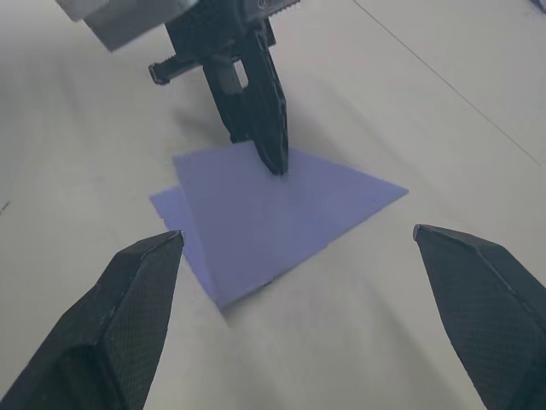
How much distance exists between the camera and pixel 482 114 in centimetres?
25.8

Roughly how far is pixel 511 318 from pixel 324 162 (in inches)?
6.36

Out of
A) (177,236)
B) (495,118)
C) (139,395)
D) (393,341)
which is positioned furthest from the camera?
(495,118)

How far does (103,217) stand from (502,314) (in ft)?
0.61

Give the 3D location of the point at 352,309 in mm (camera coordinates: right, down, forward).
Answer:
(40, 54, 168)

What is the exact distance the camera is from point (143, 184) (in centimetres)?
20.0

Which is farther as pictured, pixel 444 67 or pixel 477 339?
pixel 444 67

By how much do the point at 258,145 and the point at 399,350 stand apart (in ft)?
0.40

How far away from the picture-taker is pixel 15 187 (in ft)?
0.63

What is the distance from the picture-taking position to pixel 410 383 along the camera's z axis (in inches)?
5.84

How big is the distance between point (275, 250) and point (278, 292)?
0.074 feet

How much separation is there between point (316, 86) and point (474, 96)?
5.11 inches

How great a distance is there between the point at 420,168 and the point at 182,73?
163 millimetres

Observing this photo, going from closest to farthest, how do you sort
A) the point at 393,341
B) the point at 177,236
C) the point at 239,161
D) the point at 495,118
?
the point at 177,236, the point at 393,341, the point at 239,161, the point at 495,118

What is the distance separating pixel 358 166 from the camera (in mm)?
218

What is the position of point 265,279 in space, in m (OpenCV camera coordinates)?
(-0.004, 0.040, 0.173)

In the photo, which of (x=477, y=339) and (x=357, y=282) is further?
(x=357, y=282)

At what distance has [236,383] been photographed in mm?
145

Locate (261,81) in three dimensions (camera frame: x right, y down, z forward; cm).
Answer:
(-0.6, -6.0, 16.6)

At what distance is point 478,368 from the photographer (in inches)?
2.89

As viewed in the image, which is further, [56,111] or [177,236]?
[56,111]

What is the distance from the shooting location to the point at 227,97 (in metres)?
0.18

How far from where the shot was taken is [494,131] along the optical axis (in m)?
0.25
